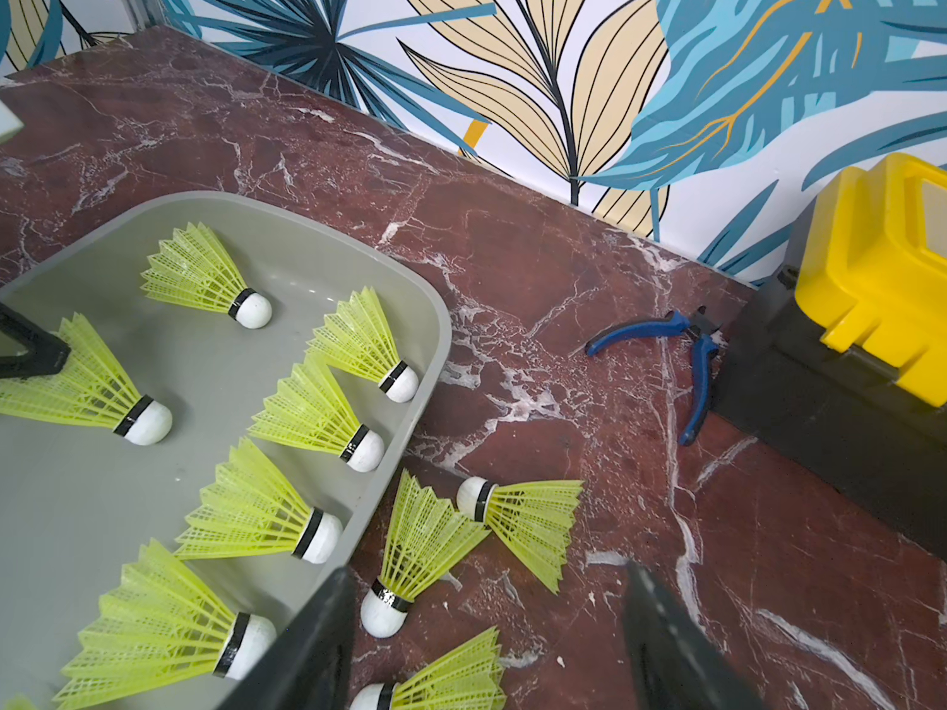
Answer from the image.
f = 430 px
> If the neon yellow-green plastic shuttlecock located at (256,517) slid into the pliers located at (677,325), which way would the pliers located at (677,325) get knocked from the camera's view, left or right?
right
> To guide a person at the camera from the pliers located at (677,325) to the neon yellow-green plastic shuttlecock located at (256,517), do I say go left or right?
left
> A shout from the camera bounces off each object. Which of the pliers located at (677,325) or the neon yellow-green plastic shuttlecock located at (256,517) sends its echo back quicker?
the neon yellow-green plastic shuttlecock
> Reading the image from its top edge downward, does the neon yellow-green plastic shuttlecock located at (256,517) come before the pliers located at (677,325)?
no
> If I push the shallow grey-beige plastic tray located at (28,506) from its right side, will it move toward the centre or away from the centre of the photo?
away from the centre
